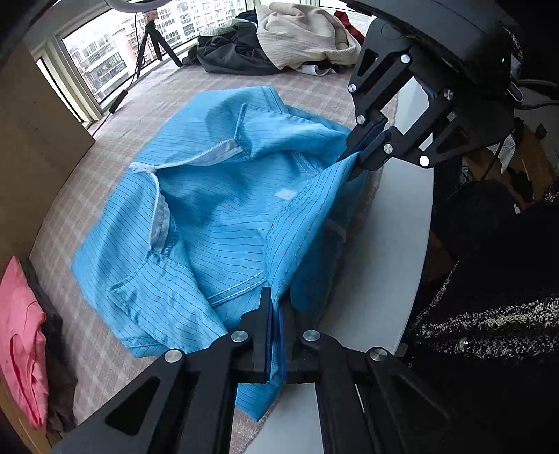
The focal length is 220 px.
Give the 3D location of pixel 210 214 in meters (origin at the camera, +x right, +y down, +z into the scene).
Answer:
(-0.065, -0.021, 0.208)

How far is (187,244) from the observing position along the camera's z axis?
0.195m

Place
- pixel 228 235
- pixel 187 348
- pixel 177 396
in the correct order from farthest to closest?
pixel 228 235 → pixel 187 348 → pixel 177 396

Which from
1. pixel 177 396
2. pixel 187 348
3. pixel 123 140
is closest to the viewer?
pixel 177 396

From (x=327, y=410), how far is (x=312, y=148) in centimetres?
22.1

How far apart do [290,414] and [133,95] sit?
28.73 inches

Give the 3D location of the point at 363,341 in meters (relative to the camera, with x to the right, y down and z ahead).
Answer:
(0.082, 0.099, 0.173)

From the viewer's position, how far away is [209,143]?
219 mm

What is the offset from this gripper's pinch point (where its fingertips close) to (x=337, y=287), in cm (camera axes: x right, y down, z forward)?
(5.9, 1.4, 6.4)

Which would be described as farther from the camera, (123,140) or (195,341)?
(123,140)

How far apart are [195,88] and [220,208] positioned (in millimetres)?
336

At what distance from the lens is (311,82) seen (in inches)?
12.87

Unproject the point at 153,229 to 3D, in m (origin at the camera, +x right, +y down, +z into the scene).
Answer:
(-0.114, -0.006, 0.178)

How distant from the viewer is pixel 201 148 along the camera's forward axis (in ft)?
0.711

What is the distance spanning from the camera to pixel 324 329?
0.181 meters

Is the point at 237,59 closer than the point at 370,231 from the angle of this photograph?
No

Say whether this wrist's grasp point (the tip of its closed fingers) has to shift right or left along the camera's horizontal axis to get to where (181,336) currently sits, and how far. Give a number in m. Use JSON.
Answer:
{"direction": "left", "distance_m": 0.072}

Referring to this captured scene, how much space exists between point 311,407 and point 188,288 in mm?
158

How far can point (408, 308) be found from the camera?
0.179 meters

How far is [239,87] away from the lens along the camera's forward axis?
0.332 m

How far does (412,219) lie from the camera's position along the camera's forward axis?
0.213m

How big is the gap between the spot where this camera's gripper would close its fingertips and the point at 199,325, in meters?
0.067

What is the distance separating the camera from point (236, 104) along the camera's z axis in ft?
0.756

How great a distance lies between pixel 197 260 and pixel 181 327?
6.5 cm

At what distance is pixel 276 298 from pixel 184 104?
39.9 centimetres

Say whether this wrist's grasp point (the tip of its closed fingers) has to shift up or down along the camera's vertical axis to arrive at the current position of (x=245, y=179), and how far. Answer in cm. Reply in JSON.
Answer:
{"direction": "up", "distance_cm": 9.4}

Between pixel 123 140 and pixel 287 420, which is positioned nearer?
pixel 287 420
